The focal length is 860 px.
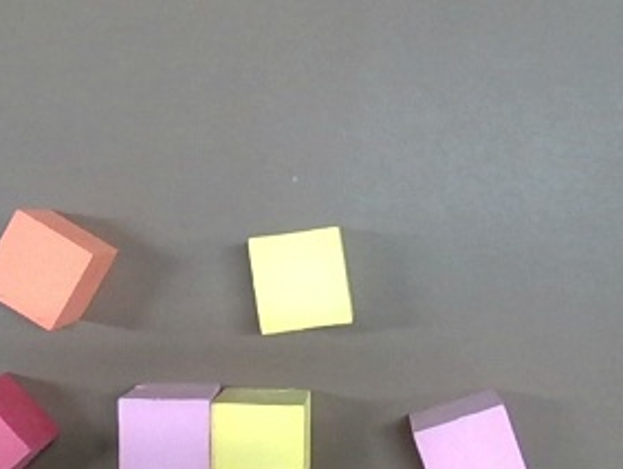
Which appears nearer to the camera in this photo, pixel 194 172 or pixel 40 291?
pixel 40 291

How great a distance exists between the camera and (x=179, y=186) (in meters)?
0.613

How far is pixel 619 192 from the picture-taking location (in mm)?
588

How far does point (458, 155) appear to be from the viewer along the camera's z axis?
1.958 ft

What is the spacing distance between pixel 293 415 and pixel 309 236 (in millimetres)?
115

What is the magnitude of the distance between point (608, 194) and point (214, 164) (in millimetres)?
275

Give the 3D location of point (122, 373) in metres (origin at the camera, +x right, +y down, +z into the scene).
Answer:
(-0.138, 0.101, 0.616)

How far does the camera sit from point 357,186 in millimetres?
602

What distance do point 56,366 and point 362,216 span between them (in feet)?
0.815

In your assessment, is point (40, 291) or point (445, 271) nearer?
point (40, 291)

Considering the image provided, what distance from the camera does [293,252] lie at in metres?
0.545

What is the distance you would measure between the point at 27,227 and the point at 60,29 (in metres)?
0.154

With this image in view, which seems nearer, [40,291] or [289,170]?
[40,291]

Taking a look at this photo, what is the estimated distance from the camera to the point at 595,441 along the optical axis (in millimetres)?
588

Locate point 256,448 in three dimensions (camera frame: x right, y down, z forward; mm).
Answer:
(-36, 138, 545)

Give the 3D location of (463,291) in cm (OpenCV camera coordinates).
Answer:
(10.6, 4.0, 59.6)

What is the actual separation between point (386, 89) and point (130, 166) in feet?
0.621

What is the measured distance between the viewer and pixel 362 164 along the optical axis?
602mm

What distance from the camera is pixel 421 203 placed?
1.965ft

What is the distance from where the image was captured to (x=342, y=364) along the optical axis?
603mm

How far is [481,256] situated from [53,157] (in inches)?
12.33
